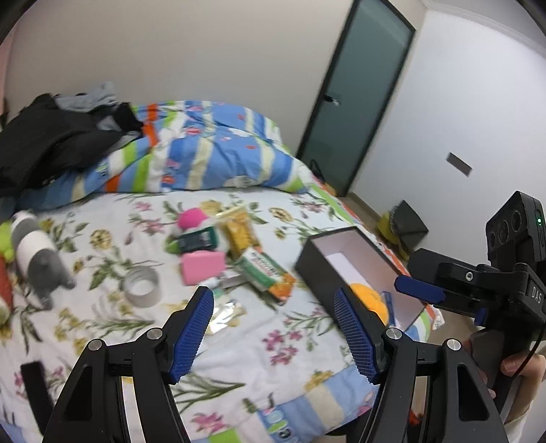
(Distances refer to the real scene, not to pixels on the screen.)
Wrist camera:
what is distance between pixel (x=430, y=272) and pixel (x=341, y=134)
198 centimeters
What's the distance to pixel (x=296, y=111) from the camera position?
149 centimeters
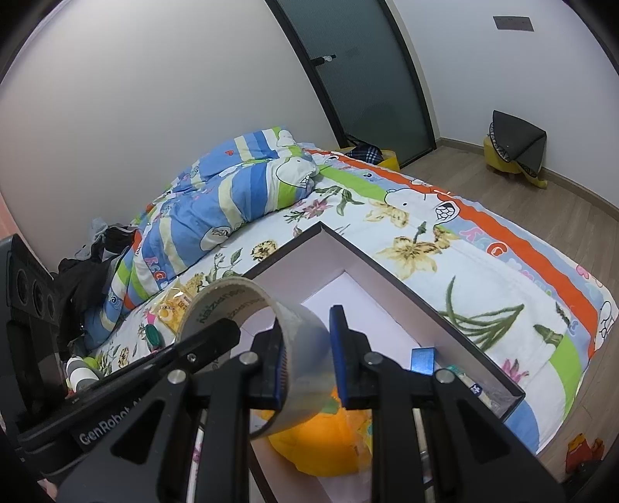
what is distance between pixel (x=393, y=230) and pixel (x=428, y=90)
176 centimeters
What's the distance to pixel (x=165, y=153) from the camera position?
103 centimeters
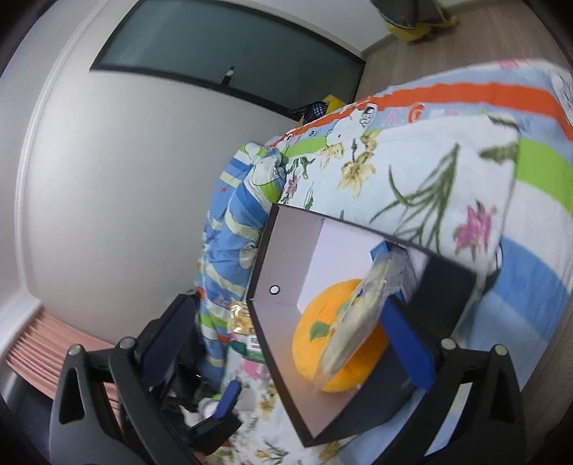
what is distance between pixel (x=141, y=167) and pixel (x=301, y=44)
150 centimeters
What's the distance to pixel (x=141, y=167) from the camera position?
117 centimeters
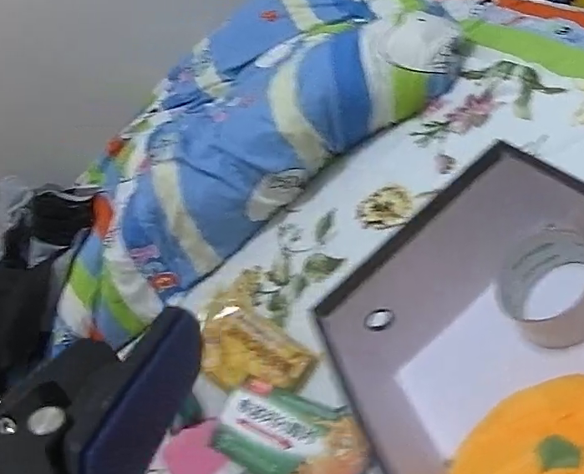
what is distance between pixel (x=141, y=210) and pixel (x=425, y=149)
47 centimeters
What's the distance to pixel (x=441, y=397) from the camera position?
40 centimeters
